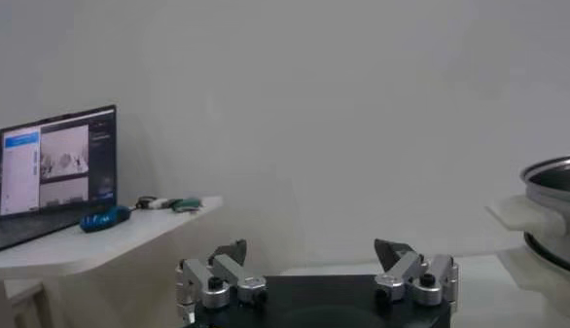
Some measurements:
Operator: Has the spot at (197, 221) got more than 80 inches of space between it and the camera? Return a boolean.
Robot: False
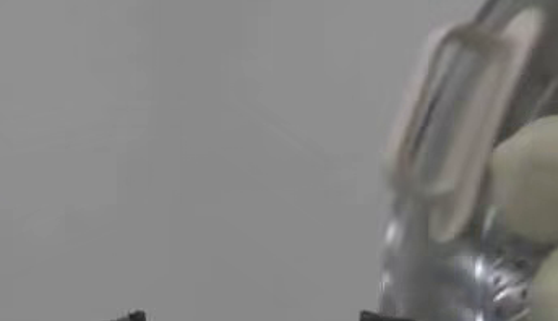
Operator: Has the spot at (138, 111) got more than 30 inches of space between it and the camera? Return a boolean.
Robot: False
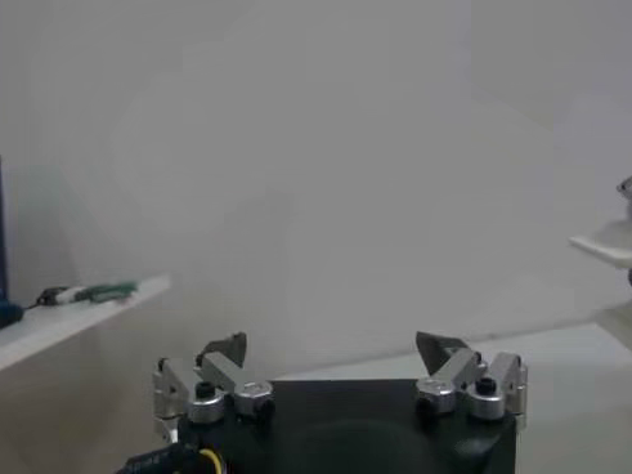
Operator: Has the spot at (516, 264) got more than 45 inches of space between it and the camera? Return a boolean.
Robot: False
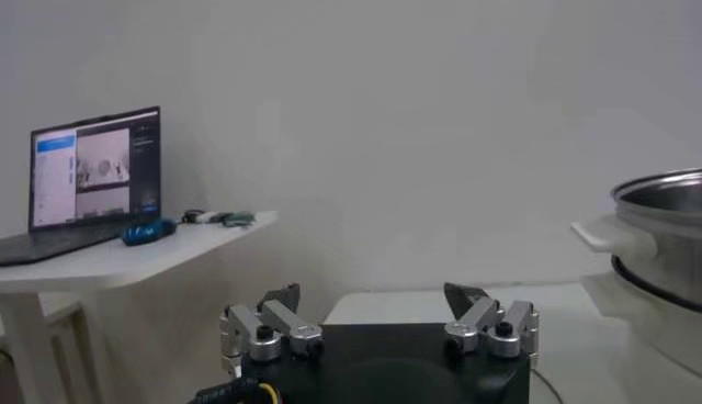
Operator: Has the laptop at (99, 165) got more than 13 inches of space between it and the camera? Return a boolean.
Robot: True
